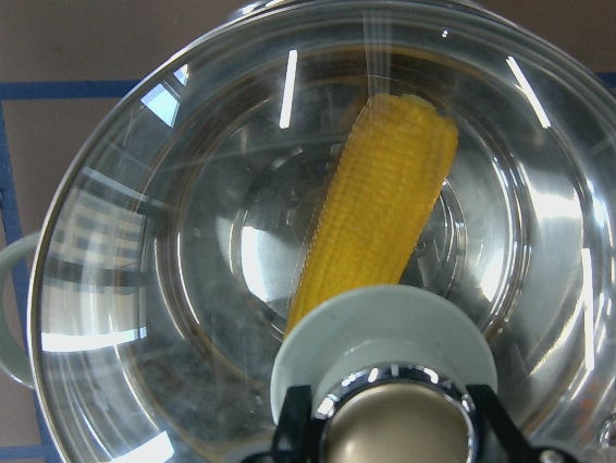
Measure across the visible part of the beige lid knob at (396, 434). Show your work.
Real size ≈ 3.8 cm
Opposite edges: (325, 434), (475, 434)
Apparent size = 475 - 325 = 150 px
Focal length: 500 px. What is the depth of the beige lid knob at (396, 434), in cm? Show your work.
Depth = focal length · real size / apparent size = 500 · 3.8 / 150 = 12.7 cm
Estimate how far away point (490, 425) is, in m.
0.131
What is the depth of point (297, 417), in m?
0.134
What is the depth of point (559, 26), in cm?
31.2
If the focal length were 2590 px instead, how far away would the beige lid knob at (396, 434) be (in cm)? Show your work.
Depth = focal length · real size / apparent size = 2590 · 3.8 / 150 = 65.6 cm
